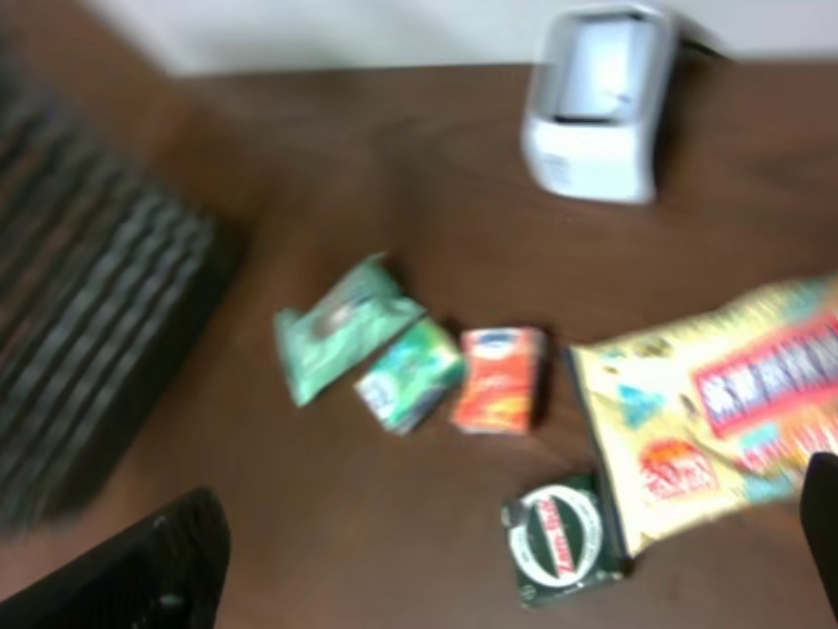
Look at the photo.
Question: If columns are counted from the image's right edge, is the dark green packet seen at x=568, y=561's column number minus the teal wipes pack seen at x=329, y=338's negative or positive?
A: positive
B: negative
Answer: B

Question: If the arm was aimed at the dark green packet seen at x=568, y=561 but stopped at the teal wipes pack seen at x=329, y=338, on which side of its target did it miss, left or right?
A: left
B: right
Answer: A

